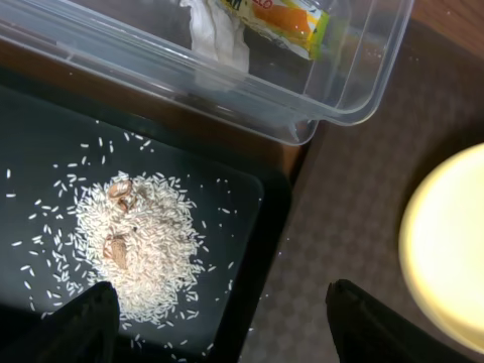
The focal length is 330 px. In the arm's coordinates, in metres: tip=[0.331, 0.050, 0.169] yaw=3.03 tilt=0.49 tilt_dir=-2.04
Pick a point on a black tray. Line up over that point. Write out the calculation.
Black tray: pixel (26, 137)
Spot straight below the gripper: (179, 224)
Offset right in the image: about -0.116 m
Offset up in the image: about 0.066 m
Image right, in the arm's axes = (cos(yaw), sin(yaw)) = (cos(3.03), sin(3.03)) = (-0.994, 0.111)
Image up, in the arm's axes = (-sin(yaw), cos(yaw)) = (-0.111, -0.994)
Move = offset right * image right + offset up * image up = -0.116 * (-0.994, 0.111) + 0.066 * (-0.111, -0.994) = (0.108, -0.078) m
Goal = tip + move = (0.331, 0.050) + (0.108, -0.078) = (0.439, -0.028) m
Distance to move = sqrt(0.108^2 + (-0.078)^2) = 0.133 m
Already lined up (within 0.02 m)? 0.133 >= 0.02, so no
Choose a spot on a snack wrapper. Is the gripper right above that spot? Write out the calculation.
Snack wrapper: pixel (288, 20)
Spot straight below the gripper: (179, 224)
Offset right in the image: about 0.081 m
Offset up in the image: about 0.162 m
Image right, in the arm's axes = (cos(yaw), sin(yaw)) = (cos(3.03), sin(3.03)) = (-0.994, 0.111)
Image up, in the arm's axes = (-sin(yaw), cos(yaw)) = (-0.111, -0.994)
Move = offset right * image right + offset up * image up = 0.081 * (-0.994, 0.111) + 0.162 * (-0.111, -0.994) = (-0.098, -0.152) m
Goal = tip + move = (0.331, 0.050) + (-0.098, -0.152) = (0.233, -0.102) m
Distance to move = sqrt((-0.098)^2 + (-0.152)^2) = 0.181 m
Lined up (within 0.02 m)? 0.181 >= 0.02, so no
